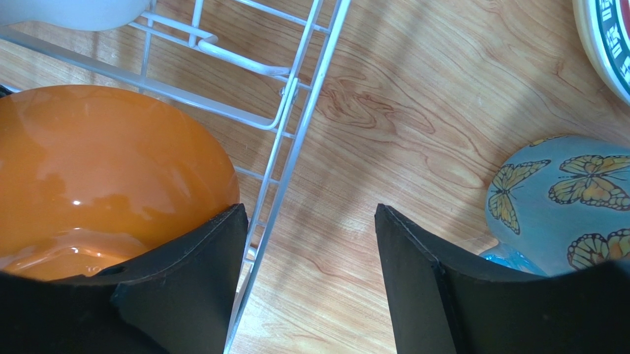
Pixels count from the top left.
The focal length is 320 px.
> What's the depth to the point at (220, 125), in inches? Roughly is fine.
8 in
> Could you tell me how far apart the point at (220, 125) and the point at (43, 235) really are, in inches? Roughly is fine.
5 in
> Let me know the depth of the point at (33, 130). Use inches. Roughly is fine.
4 in
> Check which of the point at (43, 235) and the point at (450, 142) is farther from the camera.
the point at (450, 142)
> Calculate the distance from the point at (450, 142) to the point at (33, 130). Use inches. Roughly is fine.
8 in
> Find the real distance, not the image one, between the point at (114, 25) and the point at (24, 72). Use inches. Roughly is fine.
6 in
